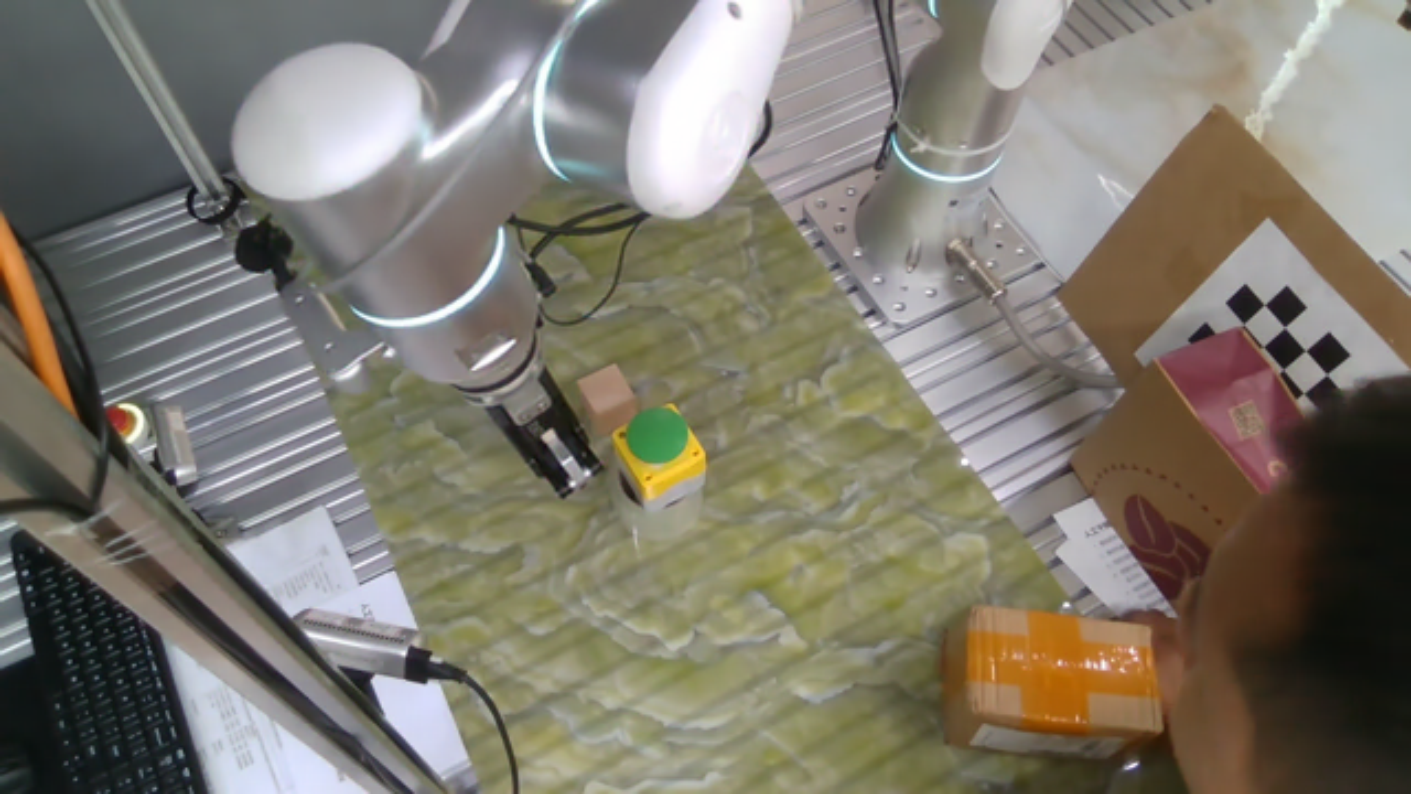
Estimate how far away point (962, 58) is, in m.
0.983
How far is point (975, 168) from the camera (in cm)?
110.4
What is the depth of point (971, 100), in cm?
101.6
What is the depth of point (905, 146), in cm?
111.5
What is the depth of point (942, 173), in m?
1.107
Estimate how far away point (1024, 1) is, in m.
0.899
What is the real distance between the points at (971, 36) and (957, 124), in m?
0.110
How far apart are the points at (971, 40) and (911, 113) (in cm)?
12.8
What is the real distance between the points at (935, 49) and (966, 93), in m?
0.053
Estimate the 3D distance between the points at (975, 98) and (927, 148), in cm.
8.8
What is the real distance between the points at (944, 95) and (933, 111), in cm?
2.4
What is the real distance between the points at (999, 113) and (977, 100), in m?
0.038
